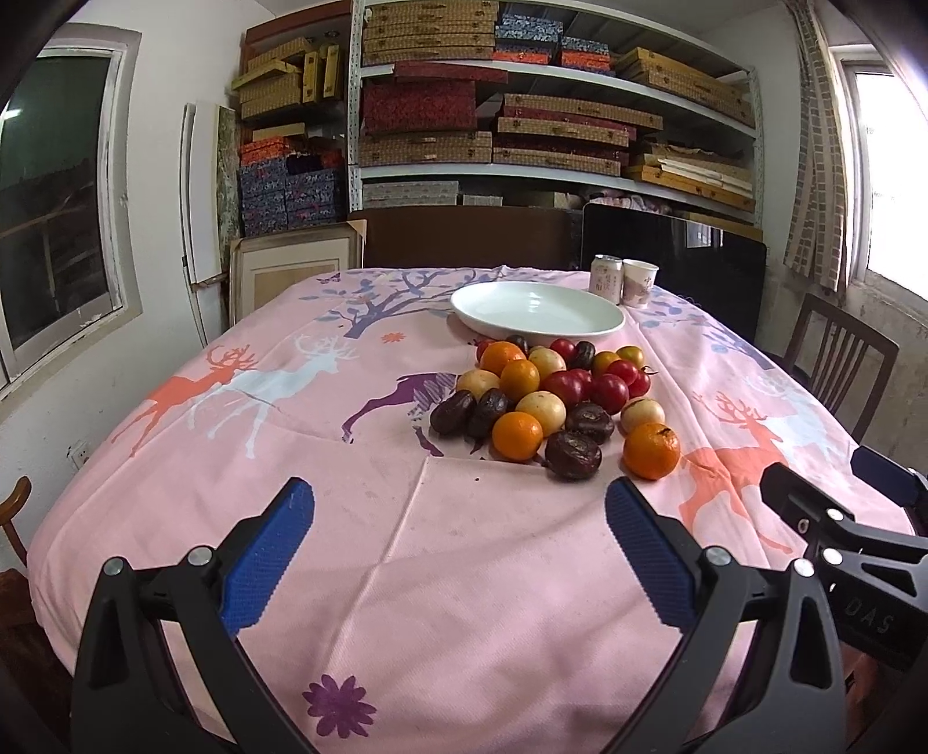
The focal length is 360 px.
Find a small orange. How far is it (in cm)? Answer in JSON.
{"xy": [517, 430], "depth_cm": 25.9}
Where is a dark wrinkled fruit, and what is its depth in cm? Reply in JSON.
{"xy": [572, 454], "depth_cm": 24.0}
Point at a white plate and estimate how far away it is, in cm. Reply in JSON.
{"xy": [543, 312], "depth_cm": 55.6}
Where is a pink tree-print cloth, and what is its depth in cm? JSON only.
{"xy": [456, 587], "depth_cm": 16.4}
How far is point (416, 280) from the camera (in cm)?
73.3
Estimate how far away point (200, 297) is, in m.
1.23
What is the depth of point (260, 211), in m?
1.36
